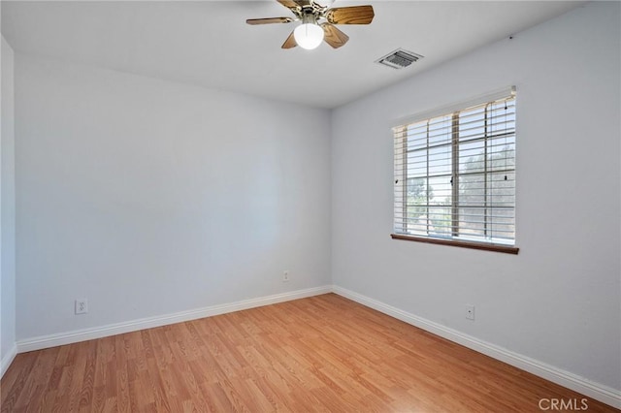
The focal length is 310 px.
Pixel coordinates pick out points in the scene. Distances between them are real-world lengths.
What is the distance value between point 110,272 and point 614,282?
13.0 ft

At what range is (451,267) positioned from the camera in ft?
9.35

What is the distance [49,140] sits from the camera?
2.75 meters

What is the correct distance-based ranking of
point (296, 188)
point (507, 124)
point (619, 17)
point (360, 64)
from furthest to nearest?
point (296, 188), point (360, 64), point (507, 124), point (619, 17)

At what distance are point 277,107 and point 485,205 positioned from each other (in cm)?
264

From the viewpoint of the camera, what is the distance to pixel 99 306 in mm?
2947

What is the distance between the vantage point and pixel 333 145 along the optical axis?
173 inches

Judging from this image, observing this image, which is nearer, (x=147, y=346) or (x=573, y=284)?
(x=573, y=284)

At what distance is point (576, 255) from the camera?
209 cm

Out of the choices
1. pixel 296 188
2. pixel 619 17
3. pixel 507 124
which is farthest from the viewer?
pixel 296 188

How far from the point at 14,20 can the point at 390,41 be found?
2735 millimetres

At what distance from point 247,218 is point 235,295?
913 mm

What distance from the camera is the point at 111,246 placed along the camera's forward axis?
2996mm

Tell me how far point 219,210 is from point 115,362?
5.54 ft

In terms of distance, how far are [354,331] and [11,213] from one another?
3.12 m

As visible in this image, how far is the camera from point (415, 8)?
6.79 feet

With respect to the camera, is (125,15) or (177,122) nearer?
(125,15)

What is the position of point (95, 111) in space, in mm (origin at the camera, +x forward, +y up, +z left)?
(2928, 889, 2019)

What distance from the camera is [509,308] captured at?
2434 mm

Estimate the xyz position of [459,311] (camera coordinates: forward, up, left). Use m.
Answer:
(2.79, -0.94, -1.33)

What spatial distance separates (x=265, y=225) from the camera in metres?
3.89

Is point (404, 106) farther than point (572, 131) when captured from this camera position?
Yes

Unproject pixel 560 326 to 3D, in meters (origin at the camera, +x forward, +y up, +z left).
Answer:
(2.16, -0.83, -1.73)
